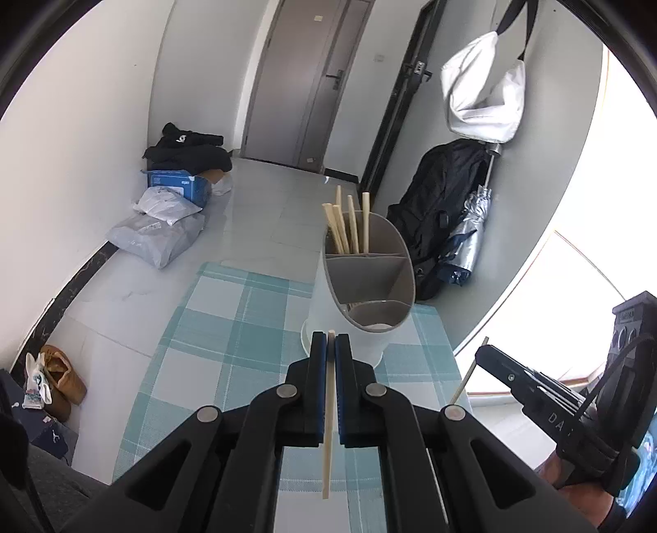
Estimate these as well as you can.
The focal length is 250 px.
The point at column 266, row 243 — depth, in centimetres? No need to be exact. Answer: 124 centimetres
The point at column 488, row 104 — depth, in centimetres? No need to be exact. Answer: 36 centimetres
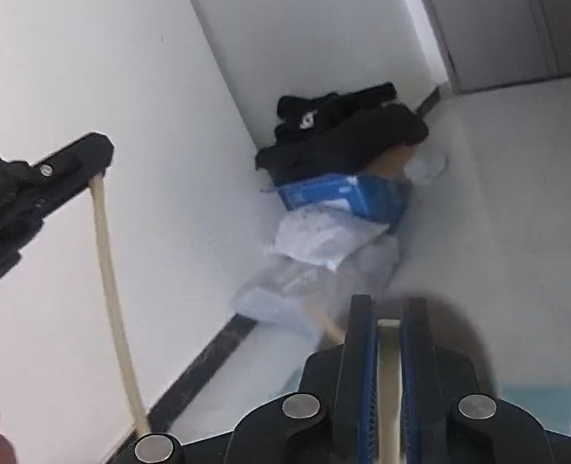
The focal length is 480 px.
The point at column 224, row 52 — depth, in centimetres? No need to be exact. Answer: 142 centimetres
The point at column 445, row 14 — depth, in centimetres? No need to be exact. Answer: 224 centimetres
